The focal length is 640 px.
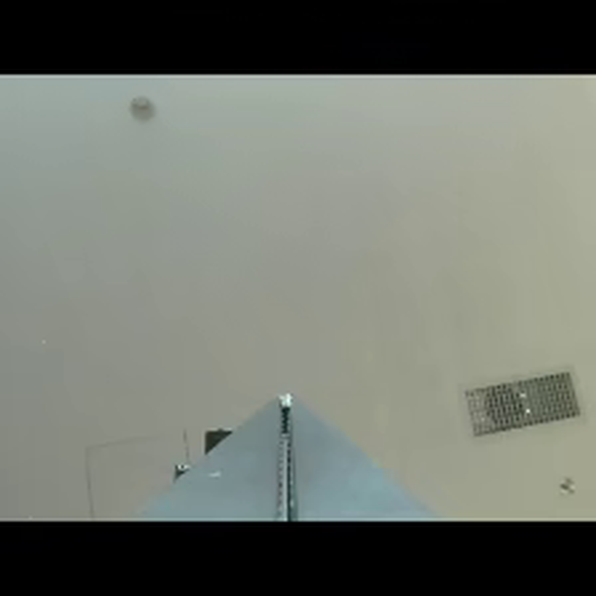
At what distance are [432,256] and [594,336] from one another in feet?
0.487

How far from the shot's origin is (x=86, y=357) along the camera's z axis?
484mm

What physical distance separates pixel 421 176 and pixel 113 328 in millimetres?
279

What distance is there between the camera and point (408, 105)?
545mm

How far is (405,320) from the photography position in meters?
0.509

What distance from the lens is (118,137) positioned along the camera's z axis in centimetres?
52.5

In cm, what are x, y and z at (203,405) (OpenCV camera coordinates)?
(-5.6, 7.4, 48.4)

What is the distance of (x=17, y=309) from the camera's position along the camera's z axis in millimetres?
494

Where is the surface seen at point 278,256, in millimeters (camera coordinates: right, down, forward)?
(0, -41, 509)

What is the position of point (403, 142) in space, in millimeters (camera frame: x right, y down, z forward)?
(105, -140, 537)

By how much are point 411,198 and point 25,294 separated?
317 mm

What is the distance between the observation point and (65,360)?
1.586ft

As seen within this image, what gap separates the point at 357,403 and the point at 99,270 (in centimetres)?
22.6

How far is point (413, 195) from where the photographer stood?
0.528 metres

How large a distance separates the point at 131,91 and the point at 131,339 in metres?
0.211

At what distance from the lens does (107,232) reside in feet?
1.659

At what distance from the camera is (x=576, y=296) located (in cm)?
52.6

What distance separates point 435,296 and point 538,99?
0.208 metres
